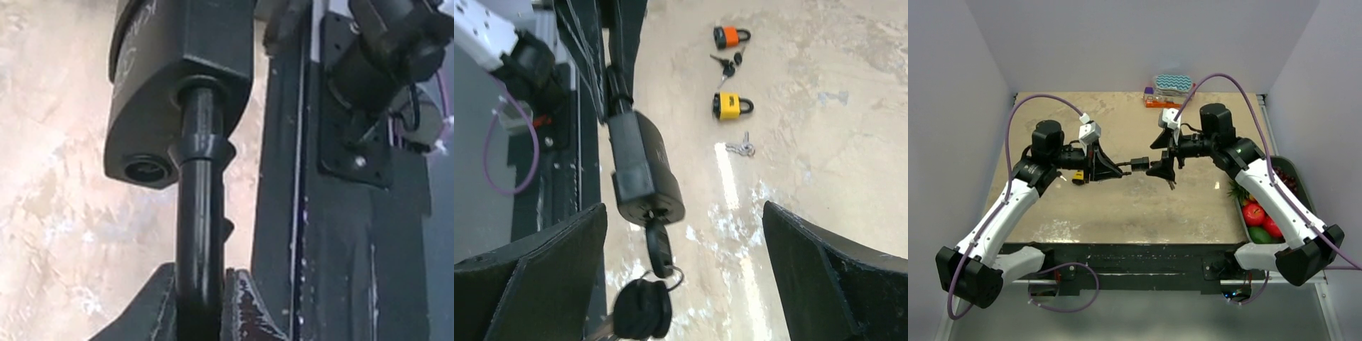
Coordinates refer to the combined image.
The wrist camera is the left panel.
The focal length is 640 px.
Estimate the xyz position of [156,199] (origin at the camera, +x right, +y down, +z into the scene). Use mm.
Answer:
(-53, 22, 487)

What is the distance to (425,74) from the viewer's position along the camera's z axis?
1.738 feet

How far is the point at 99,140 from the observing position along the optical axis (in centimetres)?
49.7

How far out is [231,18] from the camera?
5.64 inches

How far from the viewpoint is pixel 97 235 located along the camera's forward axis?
1.495 ft

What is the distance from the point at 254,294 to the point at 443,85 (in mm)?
582

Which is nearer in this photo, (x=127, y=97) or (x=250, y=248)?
(x=127, y=97)

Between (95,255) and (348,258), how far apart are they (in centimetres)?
20.1

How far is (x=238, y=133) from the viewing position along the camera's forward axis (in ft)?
1.803

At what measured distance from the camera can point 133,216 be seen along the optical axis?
1.553 ft

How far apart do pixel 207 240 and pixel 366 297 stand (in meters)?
0.401

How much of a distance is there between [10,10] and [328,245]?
325 millimetres

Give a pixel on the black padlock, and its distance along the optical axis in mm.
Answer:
(191, 23), 136 mm

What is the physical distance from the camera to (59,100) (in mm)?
502

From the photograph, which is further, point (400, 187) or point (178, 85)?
point (400, 187)

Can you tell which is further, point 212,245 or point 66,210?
point 66,210

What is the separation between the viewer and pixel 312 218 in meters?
0.524

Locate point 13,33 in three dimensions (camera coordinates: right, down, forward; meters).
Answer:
(-0.172, -0.111, 0.520)
